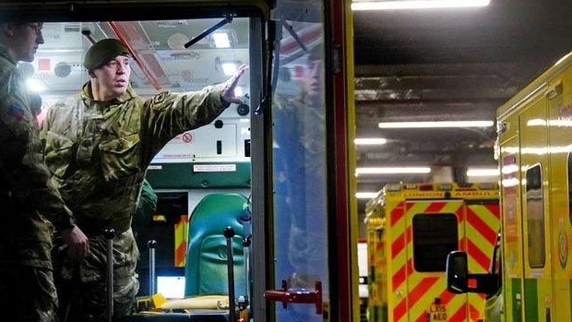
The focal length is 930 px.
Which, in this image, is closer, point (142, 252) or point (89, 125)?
point (89, 125)

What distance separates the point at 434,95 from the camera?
50.8ft

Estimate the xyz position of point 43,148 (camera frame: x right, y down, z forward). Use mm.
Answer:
(-1371, -73, 5260)

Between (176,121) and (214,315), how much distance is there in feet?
3.46

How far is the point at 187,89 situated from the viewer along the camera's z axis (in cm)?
767

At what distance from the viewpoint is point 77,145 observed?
5252 mm

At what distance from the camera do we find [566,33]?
11875mm

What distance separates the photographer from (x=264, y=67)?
3734 mm

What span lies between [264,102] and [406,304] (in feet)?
28.8

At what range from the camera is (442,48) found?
12.6 metres

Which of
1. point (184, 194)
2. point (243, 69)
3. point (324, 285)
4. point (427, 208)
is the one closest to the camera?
point (324, 285)

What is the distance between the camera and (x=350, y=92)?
9.14ft

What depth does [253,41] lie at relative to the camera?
3831 millimetres

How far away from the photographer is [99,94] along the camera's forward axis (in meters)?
5.38

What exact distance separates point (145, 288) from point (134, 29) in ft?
8.02

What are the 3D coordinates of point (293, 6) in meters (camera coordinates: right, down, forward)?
(0.03, -0.55, 3.32)

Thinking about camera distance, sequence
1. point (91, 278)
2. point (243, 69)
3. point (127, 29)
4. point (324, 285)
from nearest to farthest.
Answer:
point (324, 285) < point (243, 69) < point (91, 278) < point (127, 29)

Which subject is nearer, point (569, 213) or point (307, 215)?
point (307, 215)

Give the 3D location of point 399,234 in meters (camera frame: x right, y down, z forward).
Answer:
(1.48, 0.96, 12.23)

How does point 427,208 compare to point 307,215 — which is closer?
point 307,215

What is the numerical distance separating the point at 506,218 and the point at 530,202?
719 millimetres

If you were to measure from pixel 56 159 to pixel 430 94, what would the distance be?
10.9 meters

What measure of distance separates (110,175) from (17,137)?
1316 mm
